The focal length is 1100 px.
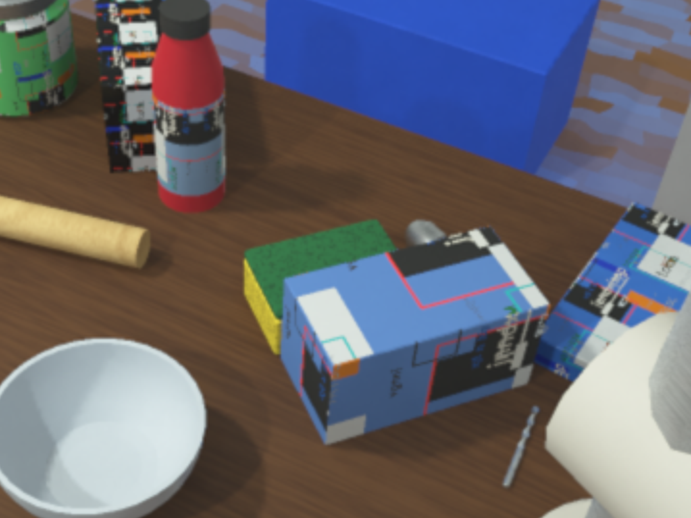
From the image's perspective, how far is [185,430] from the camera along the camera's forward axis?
22.47 inches

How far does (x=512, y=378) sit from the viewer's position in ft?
2.06

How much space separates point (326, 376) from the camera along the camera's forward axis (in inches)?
22.25

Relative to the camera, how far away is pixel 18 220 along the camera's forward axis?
677 millimetres

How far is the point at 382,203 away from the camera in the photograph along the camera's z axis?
0.75 metres

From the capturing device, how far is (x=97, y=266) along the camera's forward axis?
68.4 cm

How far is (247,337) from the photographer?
25.58 inches

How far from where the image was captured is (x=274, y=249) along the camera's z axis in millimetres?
653
